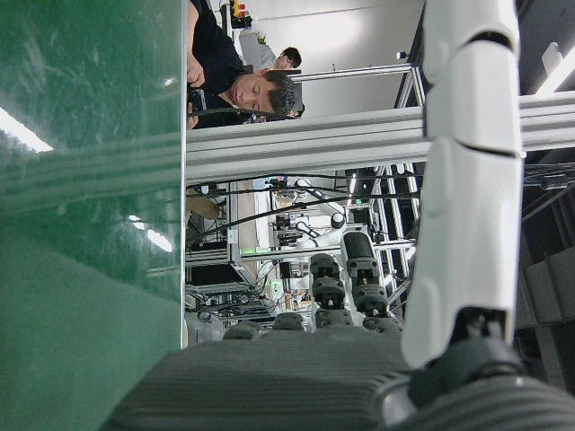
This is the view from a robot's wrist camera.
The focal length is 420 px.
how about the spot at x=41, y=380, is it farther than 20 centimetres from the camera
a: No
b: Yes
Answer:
a
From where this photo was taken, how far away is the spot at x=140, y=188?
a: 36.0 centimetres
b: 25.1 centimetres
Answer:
b
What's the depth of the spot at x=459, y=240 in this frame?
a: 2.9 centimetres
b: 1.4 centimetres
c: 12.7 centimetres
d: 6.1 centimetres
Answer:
d
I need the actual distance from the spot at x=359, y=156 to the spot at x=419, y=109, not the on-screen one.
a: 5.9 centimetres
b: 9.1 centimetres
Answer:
b
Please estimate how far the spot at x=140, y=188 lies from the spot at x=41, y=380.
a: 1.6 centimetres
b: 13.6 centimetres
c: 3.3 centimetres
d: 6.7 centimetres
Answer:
b
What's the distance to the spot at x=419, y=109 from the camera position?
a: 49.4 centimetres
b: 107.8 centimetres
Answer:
a
